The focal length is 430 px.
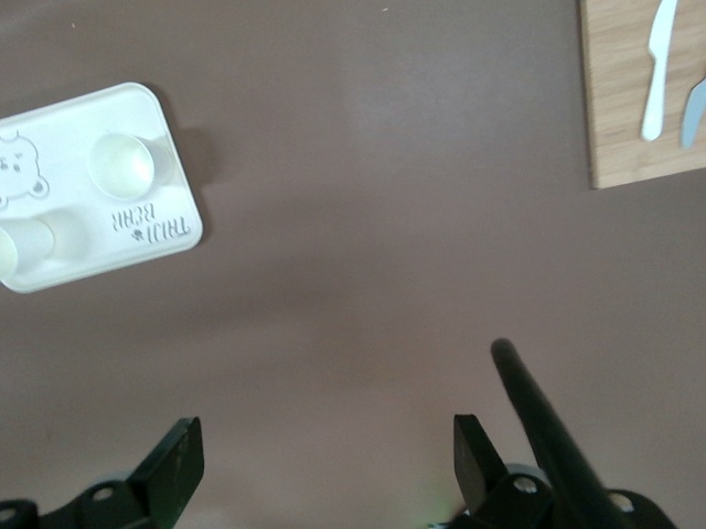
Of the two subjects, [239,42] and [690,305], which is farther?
[690,305]

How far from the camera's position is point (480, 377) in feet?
2.11

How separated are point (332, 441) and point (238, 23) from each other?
608 mm

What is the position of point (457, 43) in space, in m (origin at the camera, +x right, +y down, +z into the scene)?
(0.125, -0.274, 0.521)

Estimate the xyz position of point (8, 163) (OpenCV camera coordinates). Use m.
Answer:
(-0.467, -0.138, 0.569)

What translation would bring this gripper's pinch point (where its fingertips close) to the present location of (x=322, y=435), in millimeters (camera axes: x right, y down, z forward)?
(-42, 209, 511)

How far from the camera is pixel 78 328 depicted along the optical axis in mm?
633

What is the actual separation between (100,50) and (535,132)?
0.56 meters

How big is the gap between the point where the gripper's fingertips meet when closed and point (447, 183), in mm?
457

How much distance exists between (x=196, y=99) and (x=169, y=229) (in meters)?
0.18

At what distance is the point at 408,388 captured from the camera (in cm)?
64.9

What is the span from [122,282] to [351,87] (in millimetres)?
421

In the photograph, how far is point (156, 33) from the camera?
1.719 ft

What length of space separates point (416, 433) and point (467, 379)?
0.397 feet

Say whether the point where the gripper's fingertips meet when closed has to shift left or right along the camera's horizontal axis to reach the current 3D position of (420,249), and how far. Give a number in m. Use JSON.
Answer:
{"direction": "right", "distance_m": 0.101}

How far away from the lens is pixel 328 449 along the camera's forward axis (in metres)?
0.68

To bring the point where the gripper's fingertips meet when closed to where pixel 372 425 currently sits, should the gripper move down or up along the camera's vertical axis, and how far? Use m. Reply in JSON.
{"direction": "down", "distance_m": 0.191}

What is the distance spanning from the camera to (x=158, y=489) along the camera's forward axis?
11.7 cm

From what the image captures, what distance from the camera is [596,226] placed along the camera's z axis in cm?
57.8

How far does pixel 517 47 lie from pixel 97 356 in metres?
0.73

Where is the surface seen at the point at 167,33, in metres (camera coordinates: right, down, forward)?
(-0.234, -0.289, 0.524)

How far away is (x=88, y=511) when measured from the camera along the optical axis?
97 millimetres

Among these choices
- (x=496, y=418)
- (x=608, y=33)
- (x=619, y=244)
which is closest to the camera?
(x=608, y=33)

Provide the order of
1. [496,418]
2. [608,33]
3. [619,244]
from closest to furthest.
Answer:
[608,33]
[619,244]
[496,418]

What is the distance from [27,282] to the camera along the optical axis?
1.999ft
